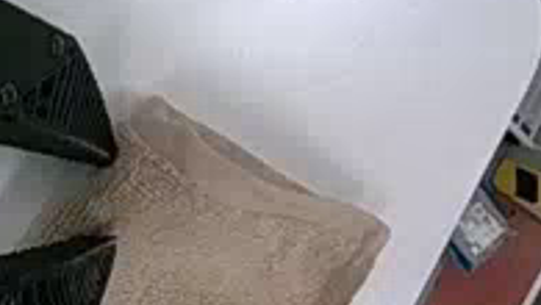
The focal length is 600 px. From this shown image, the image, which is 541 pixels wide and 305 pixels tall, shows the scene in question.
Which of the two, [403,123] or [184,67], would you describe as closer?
[184,67]

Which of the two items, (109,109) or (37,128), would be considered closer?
(37,128)

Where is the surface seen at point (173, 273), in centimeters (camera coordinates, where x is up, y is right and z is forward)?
(-4.9, -3.9, 24.3)

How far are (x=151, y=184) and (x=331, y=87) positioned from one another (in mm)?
96

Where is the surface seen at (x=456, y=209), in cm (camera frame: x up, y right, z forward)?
(-3.6, 11.7, 36.7)

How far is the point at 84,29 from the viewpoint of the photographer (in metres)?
0.203

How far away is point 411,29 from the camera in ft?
0.961

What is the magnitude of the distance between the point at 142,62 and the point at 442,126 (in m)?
0.182

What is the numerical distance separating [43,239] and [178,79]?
7.4cm

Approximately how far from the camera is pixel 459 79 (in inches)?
12.88

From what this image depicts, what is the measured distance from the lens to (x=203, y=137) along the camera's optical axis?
0.229m

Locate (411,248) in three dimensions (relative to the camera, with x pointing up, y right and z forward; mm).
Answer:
(-58, 85, 353)

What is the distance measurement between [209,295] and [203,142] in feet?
0.235

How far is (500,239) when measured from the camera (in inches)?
75.29

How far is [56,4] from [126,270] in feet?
0.318

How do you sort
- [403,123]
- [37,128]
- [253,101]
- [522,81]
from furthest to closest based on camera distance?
[522,81]
[403,123]
[253,101]
[37,128]

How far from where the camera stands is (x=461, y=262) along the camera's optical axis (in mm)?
1926

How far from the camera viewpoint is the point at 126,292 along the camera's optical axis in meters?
0.232

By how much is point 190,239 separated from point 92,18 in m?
0.090

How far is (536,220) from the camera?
95.71 inches

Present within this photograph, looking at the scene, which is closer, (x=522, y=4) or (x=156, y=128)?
(x=156, y=128)

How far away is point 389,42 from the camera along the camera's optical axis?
0.943 ft

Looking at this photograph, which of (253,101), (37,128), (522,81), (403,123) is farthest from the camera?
(522,81)
